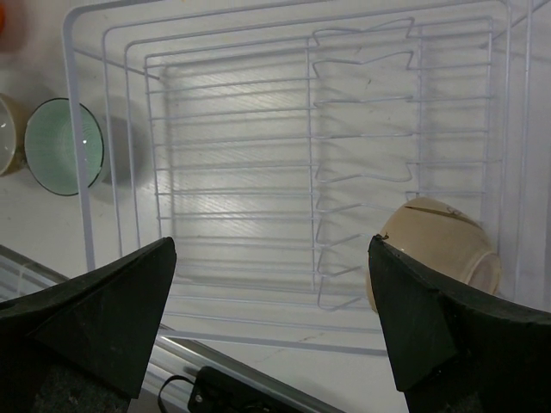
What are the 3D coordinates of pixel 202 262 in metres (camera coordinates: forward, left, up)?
(0.428, 0.100, -0.073)

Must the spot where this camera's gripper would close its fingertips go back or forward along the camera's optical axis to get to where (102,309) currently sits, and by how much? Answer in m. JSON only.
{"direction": "back", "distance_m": 0.058}

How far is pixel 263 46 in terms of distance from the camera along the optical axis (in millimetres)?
378

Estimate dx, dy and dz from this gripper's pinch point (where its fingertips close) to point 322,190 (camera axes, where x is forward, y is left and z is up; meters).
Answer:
(0.233, -0.051, 0.035)

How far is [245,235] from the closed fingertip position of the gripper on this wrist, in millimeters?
264

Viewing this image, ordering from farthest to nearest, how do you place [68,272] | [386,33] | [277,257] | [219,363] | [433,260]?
[68,272]
[219,363]
[277,257]
[386,33]
[433,260]

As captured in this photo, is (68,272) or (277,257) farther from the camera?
(68,272)

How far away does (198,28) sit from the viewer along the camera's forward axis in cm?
39.3

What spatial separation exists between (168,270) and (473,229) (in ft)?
0.746

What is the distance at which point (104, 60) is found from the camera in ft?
1.168

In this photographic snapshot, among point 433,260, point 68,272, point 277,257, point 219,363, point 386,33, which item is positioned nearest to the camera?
point 433,260

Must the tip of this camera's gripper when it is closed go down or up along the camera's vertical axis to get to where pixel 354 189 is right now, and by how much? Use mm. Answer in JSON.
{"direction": "up", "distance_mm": 35}

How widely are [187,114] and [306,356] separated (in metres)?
0.329

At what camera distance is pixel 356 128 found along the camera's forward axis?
1.198 feet

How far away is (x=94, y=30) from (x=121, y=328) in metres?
0.454

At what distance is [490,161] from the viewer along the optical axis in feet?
1.103

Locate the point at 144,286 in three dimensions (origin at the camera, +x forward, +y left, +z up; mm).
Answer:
(119, 49, -29)

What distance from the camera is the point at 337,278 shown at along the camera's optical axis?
390 millimetres

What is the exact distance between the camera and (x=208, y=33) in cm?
38.6

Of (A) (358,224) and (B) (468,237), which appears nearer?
(B) (468,237)

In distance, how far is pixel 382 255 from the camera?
13.1cm

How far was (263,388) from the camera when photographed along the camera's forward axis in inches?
16.88

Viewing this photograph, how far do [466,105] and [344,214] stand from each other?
0.165 m

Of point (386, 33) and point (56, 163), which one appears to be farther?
point (56, 163)

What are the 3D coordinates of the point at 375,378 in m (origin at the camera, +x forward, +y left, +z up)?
(0.395, -0.110, -0.204)

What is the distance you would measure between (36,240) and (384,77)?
0.518 m

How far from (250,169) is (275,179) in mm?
31
